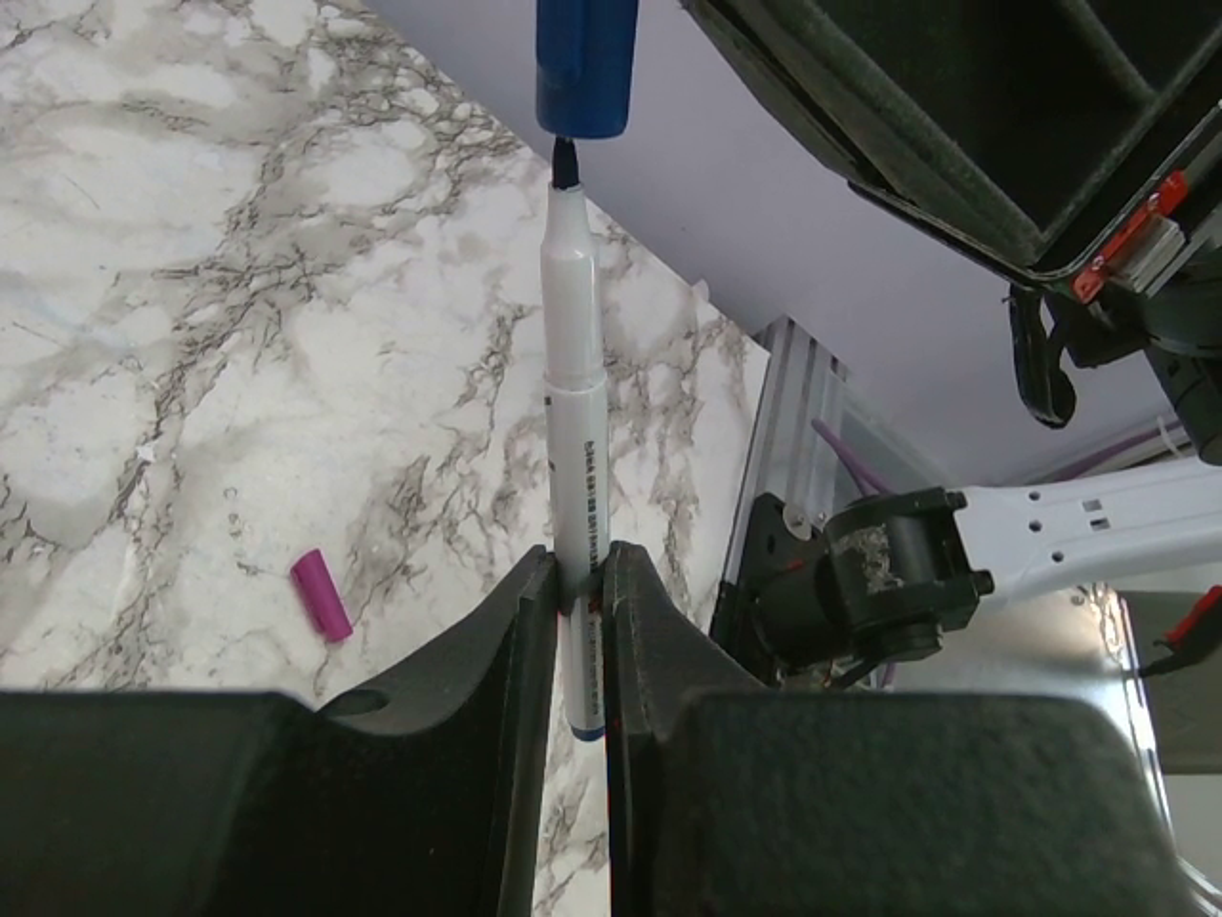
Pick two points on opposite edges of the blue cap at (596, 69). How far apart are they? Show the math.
Real size: about 1.0 cm
Edge pixels: (537, 69), (631, 69)
Apparent size = 631 - 537 = 94 px
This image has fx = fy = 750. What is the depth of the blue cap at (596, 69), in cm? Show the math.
Depth = focal length * real size / apparent size = 750 * 1.0 / 94 = 8.0 cm
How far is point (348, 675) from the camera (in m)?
0.331
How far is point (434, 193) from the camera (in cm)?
49.2
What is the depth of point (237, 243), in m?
0.389
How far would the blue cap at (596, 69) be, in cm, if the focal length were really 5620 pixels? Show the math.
Depth = focal length * real size / apparent size = 5620 * 1.0 / 94 = 59.8 cm
